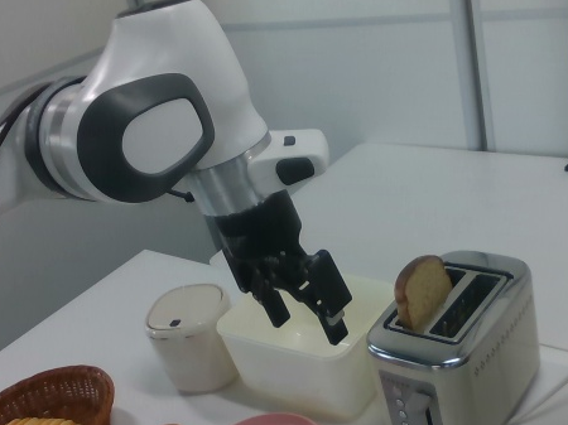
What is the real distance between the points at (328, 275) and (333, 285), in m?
0.010
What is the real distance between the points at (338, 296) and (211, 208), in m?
0.145
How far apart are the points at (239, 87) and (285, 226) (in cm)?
13.3
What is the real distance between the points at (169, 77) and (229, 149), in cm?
8.0
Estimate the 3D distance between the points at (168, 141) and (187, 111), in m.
0.029
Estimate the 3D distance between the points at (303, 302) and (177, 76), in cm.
24.2
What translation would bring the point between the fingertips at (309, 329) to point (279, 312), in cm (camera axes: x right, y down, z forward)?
-3.3, -1.8, 2.5
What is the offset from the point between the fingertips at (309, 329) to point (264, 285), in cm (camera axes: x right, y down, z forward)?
-4.6, -4.6, -1.3
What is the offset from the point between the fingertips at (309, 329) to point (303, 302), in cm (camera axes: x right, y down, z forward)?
-0.4, -3.0, -6.3
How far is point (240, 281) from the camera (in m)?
0.809
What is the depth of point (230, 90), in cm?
63.3
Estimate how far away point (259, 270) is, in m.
0.749
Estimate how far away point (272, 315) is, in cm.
81.5
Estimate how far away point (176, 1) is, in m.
0.603
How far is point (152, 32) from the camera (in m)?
0.592
